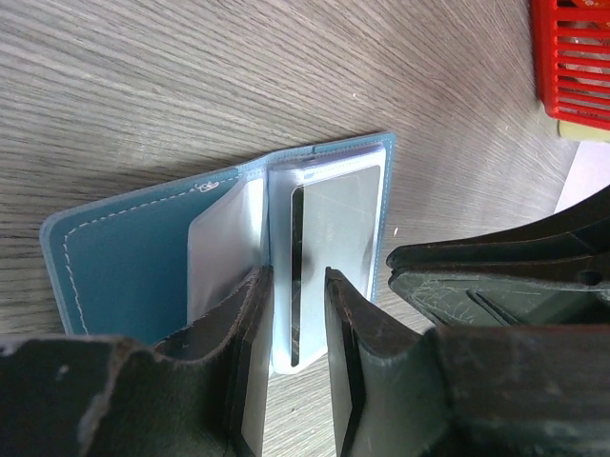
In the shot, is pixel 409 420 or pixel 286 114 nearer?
pixel 409 420

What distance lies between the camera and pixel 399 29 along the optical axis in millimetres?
174

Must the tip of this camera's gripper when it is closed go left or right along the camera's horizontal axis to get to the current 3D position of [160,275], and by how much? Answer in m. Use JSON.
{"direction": "left", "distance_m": 0.044}

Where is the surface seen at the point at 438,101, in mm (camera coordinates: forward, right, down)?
(222, 79, -77)

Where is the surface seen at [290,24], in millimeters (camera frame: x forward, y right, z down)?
(130, -6, -72)

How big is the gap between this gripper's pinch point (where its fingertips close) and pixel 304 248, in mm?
12

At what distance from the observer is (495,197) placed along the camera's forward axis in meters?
0.35

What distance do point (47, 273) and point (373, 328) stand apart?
85mm

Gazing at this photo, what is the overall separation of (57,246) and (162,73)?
0.178ft

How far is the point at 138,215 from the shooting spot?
0.360 feet

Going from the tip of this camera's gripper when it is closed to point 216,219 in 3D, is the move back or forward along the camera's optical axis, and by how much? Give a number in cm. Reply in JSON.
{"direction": "back", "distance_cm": 2.0}

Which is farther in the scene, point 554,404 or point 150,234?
point 150,234

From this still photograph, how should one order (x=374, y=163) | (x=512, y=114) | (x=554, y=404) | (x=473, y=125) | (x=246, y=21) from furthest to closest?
1. (x=512, y=114)
2. (x=473, y=125)
3. (x=374, y=163)
4. (x=246, y=21)
5. (x=554, y=404)

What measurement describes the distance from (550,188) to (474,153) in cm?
32.7

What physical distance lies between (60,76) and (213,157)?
47 millimetres

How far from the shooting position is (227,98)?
12.1 cm

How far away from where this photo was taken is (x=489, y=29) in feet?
0.79

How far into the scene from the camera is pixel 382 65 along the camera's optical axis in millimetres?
173

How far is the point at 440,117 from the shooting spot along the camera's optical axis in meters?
0.23

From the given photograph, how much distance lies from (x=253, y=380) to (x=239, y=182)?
0.233 ft

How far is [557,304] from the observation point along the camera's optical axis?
0.544 feet

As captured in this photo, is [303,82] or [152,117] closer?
[152,117]

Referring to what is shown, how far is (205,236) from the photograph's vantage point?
5.01 inches

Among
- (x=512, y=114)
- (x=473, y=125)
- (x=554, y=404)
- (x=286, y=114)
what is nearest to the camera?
(x=554, y=404)

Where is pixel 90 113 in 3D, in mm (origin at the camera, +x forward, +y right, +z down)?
(94, -55, -30)

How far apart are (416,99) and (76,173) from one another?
0.17m

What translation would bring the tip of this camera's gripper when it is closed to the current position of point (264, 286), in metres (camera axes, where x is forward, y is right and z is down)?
(-0.030, -0.010, -0.001)
